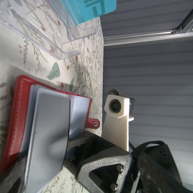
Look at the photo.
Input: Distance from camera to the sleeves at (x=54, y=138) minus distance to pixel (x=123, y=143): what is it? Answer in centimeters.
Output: About -7.2 cm.
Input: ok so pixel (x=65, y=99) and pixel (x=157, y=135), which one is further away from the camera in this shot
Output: Pixel (x=157, y=135).
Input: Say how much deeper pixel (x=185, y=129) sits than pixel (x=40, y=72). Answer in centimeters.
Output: About 55.8 cm.
